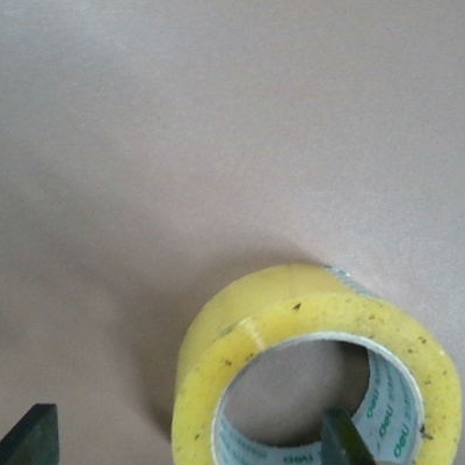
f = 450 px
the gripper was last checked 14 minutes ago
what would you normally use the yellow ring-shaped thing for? it's used for sealing boxes and sticking things together.
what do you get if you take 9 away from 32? 23
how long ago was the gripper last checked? 14 minutes ago
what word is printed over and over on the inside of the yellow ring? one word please deli
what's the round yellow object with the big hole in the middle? a roll of clear packing tape
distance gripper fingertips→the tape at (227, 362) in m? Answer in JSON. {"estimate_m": 0.036}
